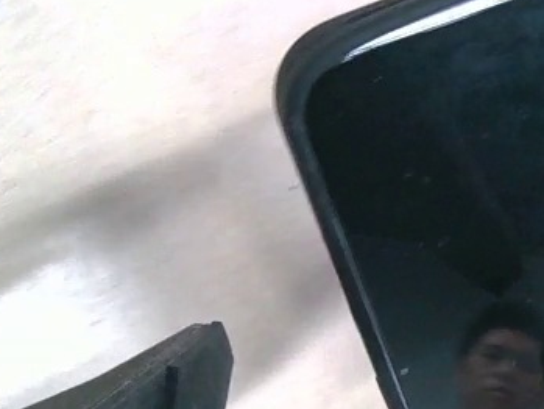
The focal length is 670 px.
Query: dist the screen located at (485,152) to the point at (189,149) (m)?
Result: 0.100 meters.
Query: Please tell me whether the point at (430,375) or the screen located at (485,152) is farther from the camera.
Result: The point at (430,375).
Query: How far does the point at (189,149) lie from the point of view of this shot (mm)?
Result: 200 millimeters.
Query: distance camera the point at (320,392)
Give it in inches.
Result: 9.7 inches.
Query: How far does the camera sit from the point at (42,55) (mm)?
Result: 173 millimeters.
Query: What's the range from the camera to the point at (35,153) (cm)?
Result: 17.6 centimeters.
